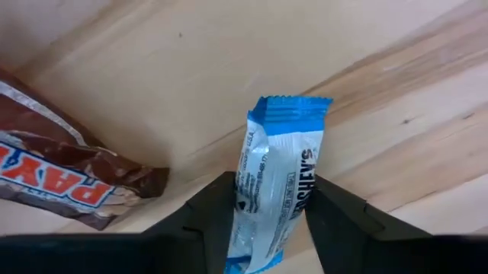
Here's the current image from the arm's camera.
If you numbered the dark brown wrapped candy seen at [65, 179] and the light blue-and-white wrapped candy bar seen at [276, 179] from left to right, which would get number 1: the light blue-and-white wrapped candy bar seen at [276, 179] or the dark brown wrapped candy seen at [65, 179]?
the dark brown wrapped candy
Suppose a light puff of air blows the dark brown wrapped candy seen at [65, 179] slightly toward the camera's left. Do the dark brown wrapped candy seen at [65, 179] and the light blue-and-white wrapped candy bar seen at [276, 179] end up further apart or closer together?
further apart
